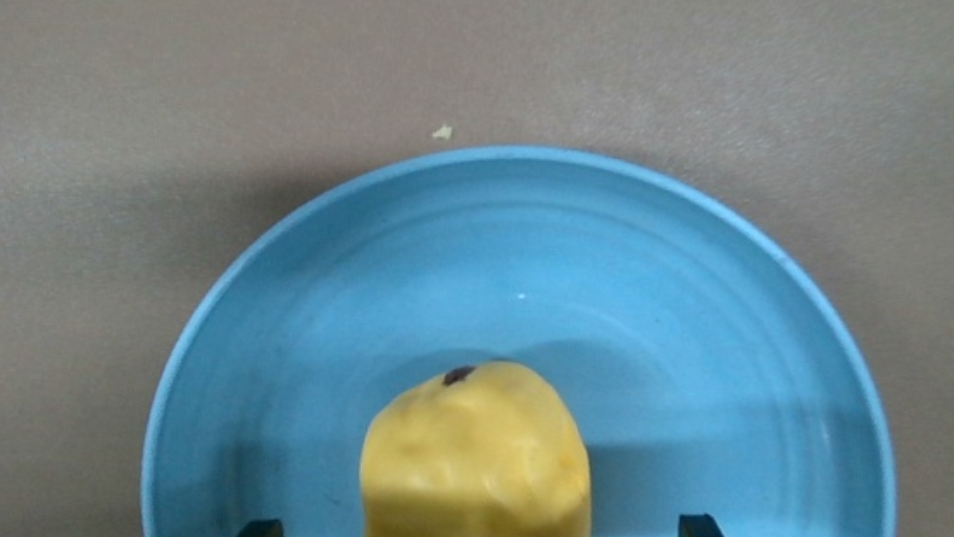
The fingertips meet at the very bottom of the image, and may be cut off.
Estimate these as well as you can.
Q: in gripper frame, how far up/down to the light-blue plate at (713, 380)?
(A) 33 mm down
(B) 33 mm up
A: (B) 33 mm up
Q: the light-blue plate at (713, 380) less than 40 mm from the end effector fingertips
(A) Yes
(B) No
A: (B) No
